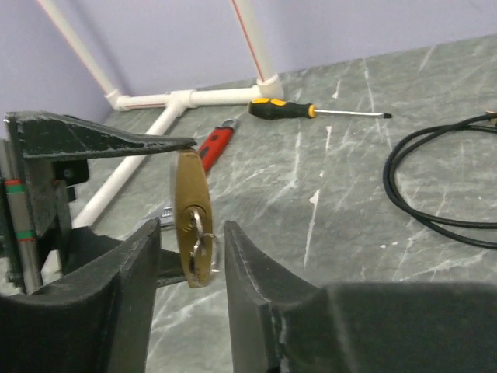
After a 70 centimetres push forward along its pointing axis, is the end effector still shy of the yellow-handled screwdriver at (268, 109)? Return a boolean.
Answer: False
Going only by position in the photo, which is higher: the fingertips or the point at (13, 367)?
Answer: The fingertips are higher in the photo.
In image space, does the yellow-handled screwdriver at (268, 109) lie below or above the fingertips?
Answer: The yellow-handled screwdriver at (268, 109) appears above the fingertips in the photo.
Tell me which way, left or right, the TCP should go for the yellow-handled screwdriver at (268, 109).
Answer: My answer: right.
